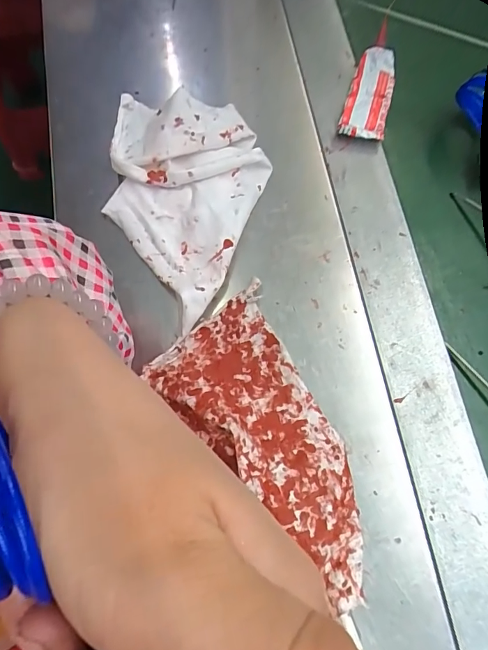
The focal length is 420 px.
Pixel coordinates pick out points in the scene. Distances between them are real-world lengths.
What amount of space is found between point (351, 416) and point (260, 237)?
14.5cm

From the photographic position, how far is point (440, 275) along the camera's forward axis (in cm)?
31.1

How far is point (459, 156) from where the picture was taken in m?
0.35

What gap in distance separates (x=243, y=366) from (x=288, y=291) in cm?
6.4

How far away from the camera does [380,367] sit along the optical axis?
290 millimetres

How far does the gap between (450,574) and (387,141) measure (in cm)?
31.9

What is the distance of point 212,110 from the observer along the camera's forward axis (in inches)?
12.96

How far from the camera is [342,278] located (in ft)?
1.00

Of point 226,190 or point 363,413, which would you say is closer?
point 363,413

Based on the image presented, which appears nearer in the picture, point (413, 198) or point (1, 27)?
point (413, 198)

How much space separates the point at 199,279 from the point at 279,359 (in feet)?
0.26

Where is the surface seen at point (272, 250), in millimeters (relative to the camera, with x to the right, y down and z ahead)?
(21, -55, 310)

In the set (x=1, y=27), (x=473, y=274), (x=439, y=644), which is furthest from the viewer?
(x=1, y=27)

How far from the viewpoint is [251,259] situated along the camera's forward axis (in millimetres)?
308

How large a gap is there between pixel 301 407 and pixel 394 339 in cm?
8.4

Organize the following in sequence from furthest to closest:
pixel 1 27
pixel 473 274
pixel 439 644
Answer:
pixel 1 27 > pixel 473 274 > pixel 439 644

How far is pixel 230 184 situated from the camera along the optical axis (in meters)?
0.32

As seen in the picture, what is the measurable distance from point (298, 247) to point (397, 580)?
22.7 cm

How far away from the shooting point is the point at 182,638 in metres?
0.07

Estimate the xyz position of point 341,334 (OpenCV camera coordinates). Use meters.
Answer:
(0.069, 0.007, 0.293)

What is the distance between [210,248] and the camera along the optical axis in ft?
0.99

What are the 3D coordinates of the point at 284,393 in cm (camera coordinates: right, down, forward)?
(2.7, 4.6, 28.0)

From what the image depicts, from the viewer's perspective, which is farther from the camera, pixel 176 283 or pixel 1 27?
pixel 1 27
